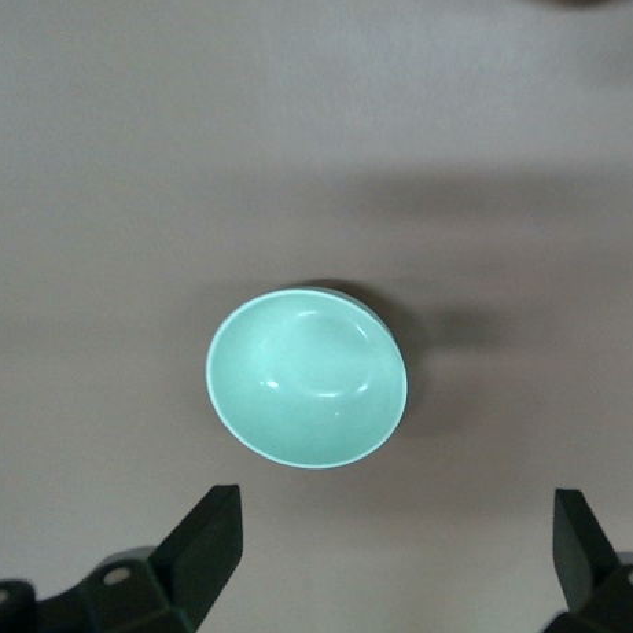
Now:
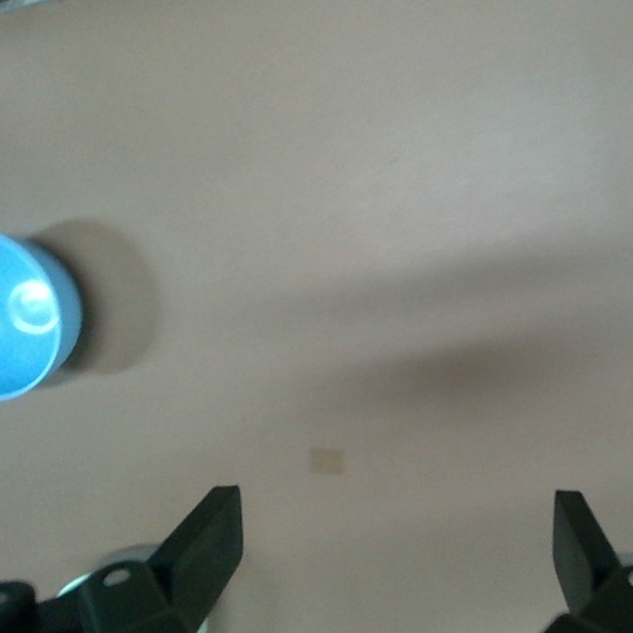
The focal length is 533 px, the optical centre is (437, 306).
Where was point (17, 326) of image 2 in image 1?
out of view
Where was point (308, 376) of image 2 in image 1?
out of view
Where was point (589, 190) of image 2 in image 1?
[219, 23]
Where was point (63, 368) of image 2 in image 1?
out of view
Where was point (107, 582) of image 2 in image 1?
on the gripper
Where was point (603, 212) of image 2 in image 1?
[235, 56]
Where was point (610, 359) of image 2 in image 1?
[237, 237]
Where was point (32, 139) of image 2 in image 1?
out of view
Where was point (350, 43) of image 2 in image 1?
out of view
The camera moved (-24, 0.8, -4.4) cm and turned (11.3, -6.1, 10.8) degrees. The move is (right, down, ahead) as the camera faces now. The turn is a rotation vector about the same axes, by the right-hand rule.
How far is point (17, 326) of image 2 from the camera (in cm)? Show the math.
In image 1: out of view, so can't triangulate
Depth by eye ~ 45.3 cm
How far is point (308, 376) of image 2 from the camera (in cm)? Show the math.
In image 1: out of view, so can't triangulate
Depth by eye ~ 45.2 cm
